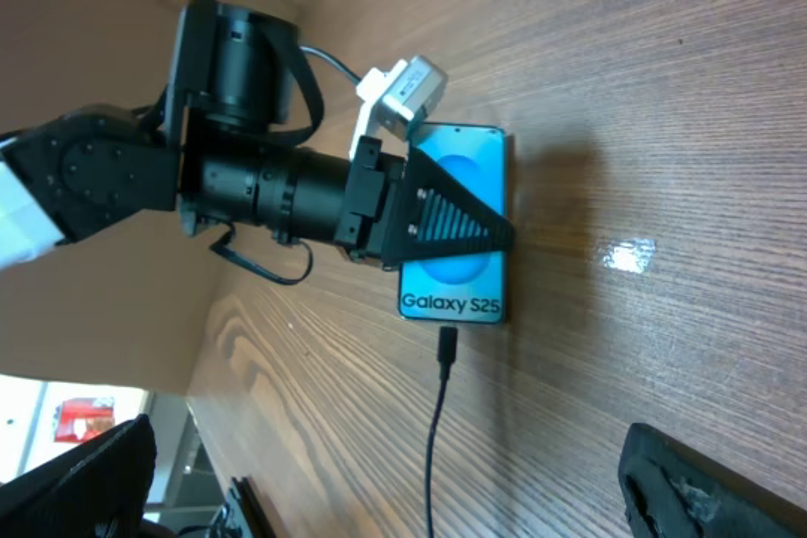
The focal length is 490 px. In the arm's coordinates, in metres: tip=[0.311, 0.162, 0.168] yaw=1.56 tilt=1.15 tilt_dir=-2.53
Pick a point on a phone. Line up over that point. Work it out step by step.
Phone: at (450, 286)
Where the gripper would land: (741, 463)
Error right in the picture: about -0.120 m
Error up in the picture: about 0.104 m
Picture right, in the arm's axes = (cos(yaw), sin(yaw)) = (cos(1.56), sin(1.56)) = (0.011, 1.000)
Picture up, in the arm's axes = (-sin(yaw), cos(yaw)) = (-1.000, 0.011)
Move = error right * picture right + error up * picture up = -0.120 * (0.011, 1.000) + 0.104 * (-1.000, 0.011) = (-0.105, -0.119) m
Target = tip + move = (0.311, 0.162) + (-0.105, -0.119) = (0.206, 0.043) m
Distance to move = sqrt((-0.105)^2 + (-0.119)^2) = 0.159 m
Lined up already (within 0.02 m)? 0.159 >= 0.02, so no
